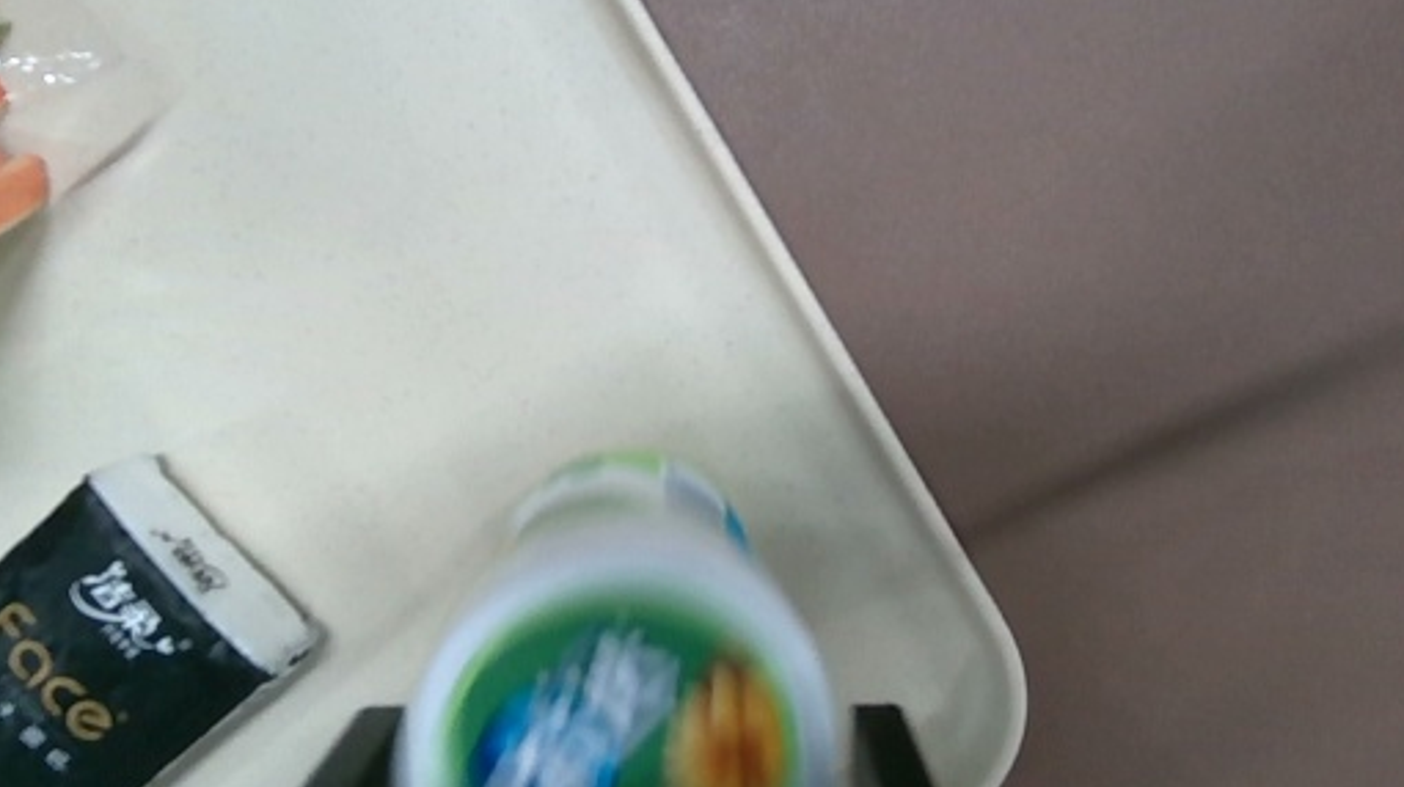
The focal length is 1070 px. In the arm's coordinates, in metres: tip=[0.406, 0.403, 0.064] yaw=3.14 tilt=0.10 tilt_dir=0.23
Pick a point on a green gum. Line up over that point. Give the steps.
Green gum: pixel (620, 727)
Going straight down, the gripper lands at: (639, 740)
Offset right in the picture ≈ 0.002 m
Offset up in the picture ≈ 0.013 m
Picture right, in the arm's axes = (cos(yaw), sin(yaw)) = (cos(3.14), sin(3.14)) = (-1.000, 0.002)
Picture up, in the arm's axes = (-sin(yaw), cos(yaw)) = (-0.002, -1.000)
Move = offset right * picture right + offset up * picture up = 0.002 * (-1.000, 0.002) + 0.013 * (-0.002, -1.000) = (-0.002, -0.013) m
Target = tip + move = (0.406, 0.403) + (-0.002, -0.013) = (0.404, 0.390) m
Distance to move = sqrt((-0.002)^2 + (-0.013)^2) = 0.013 m
Lined up before the move (within 0.02 m)? 0.013 < 0.02, so yes
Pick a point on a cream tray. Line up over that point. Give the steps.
Cream tray: pixel (364, 210)
Going straight down, the gripper lands at: (639, 740)
Offset right in the picture ≈ -0.065 m
Offset up in the picture ≈ 0.078 m
Picture right, in the arm's axes = (cos(yaw), sin(yaw)) = (cos(3.14), sin(3.14)) = (-1.000, 0.002)
Picture up, in the arm's axes = (-sin(yaw), cos(yaw)) = (-0.002, -1.000)
Move = offset right * picture right + offset up * picture up = -0.065 * (-1.000, 0.002) + 0.078 * (-0.002, -1.000) = (0.065, -0.078) m
Target = tip + move = (0.406, 0.403) + (0.065, -0.078) = (0.471, 0.325) m
Distance to move = sqrt(0.065^2 + (-0.078)^2) = 0.102 m
Lined up before the move (within 0.02 m)? 0.102 >= 0.02, so no
